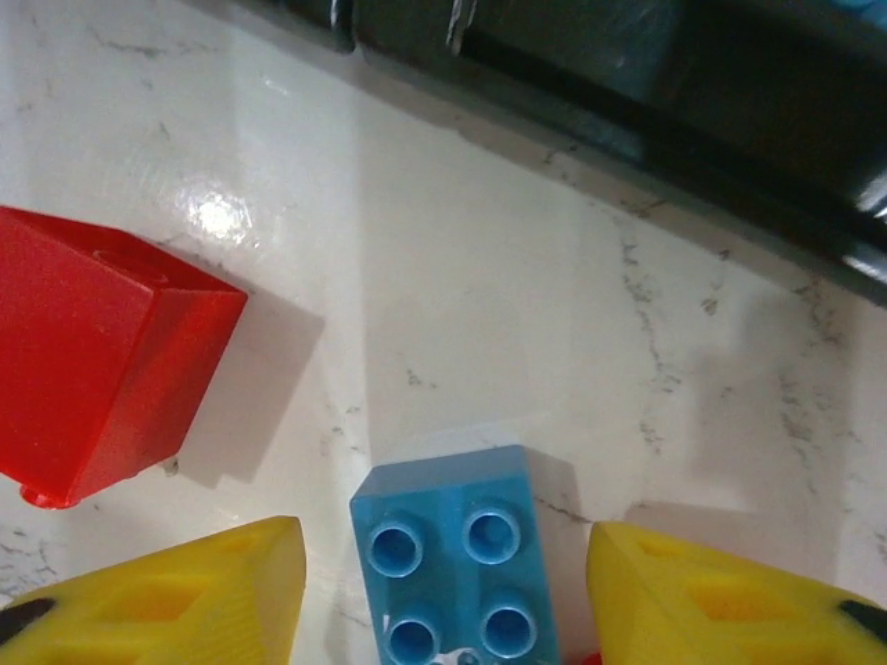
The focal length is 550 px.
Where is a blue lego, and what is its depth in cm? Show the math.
Pixel: (445, 525)
Endpoints: (364, 582), (540, 552)
Size in pixels = sqrt((540 - 364)^2 + (582 - 552)^2) = 179 px
Real size ≈ 3.1 cm
Distance from the camera = focal length * real size / size in pixels = 550 * 3.1 / 179 = 9.5 cm
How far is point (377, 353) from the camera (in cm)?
11.2
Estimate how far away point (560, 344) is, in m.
0.108
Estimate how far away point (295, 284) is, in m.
0.112
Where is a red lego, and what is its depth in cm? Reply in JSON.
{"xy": [115, 329], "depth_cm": 8.3}
